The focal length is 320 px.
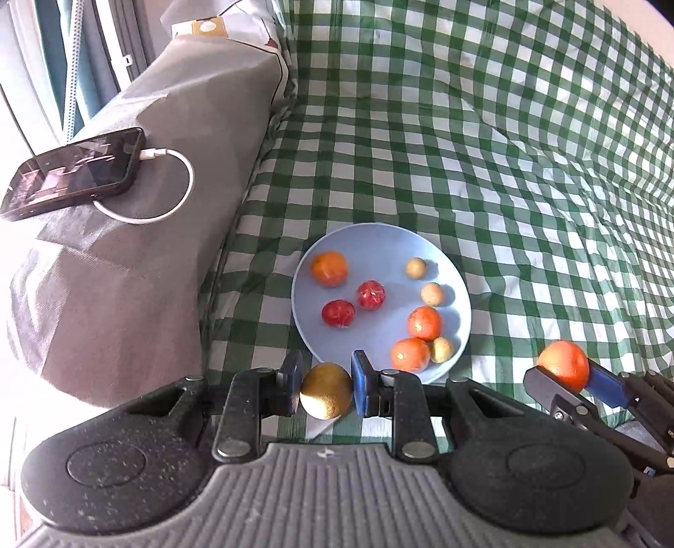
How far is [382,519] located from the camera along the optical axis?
41 mm

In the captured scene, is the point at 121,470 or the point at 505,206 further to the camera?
the point at 505,206

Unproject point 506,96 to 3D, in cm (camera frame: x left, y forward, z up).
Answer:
(-37.0, 49.0, 38.4)

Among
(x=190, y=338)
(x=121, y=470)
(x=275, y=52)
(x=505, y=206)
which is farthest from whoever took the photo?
(x=505, y=206)

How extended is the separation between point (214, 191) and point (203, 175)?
0.077ft

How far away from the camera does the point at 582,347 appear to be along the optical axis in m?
0.329

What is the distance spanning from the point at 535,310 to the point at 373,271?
23.2 cm

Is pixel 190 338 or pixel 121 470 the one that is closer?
pixel 121 470

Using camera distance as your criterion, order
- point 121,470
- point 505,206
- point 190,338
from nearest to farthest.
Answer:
point 121,470
point 190,338
point 505,206

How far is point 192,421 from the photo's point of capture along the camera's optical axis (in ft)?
0.241

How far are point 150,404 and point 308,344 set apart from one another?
214 mm

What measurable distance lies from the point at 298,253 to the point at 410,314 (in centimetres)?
14.6

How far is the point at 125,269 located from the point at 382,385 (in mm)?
196

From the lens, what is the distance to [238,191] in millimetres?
352

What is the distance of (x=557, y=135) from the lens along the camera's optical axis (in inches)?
20.31

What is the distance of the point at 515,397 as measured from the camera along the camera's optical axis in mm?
297

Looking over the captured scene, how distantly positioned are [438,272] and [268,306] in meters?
0.197

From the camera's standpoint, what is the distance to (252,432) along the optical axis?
0.066 meters

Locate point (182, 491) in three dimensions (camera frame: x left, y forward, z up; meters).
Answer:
(0.027, 0.043, -0.039)

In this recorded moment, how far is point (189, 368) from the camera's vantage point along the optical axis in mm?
237

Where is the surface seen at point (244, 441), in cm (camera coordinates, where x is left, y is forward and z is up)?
(1.9, 6.2, -3.6)

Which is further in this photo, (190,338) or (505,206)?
(505,206)

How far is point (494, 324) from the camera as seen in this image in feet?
1.116
